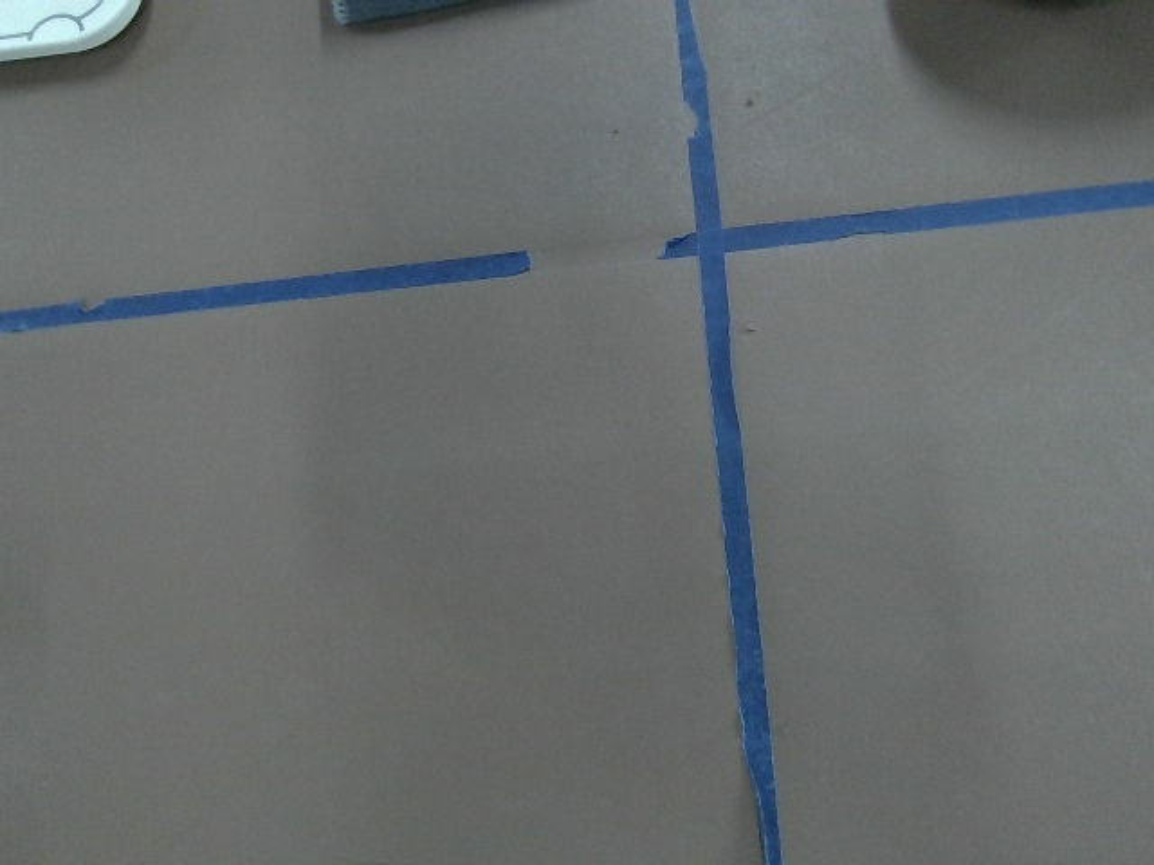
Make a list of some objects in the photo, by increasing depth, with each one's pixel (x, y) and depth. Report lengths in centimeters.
- blue tape: [754, 705], 29.5 cm
- blue tape: [875, 224], 32.1 cm
- blue tape: [512, 264], 33.7 cm

